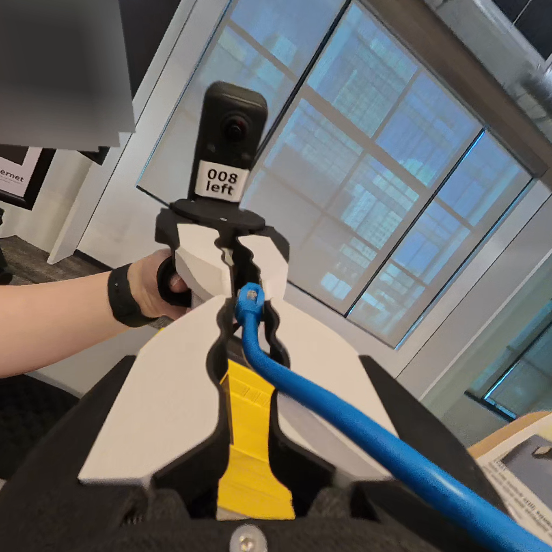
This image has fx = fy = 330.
- farther from lens, the spot at 194,29 or the spot at 483,399: The spot at 483,399.
- the spot at 186,6 camera depth: 2.5 m.
- the spot at 498,285 depth value: 3.2 m.
- depth to the spot at 216,204: 0.3 m.
- line length the spot at 480,383 to the spot at 498,285: 1.4 m.
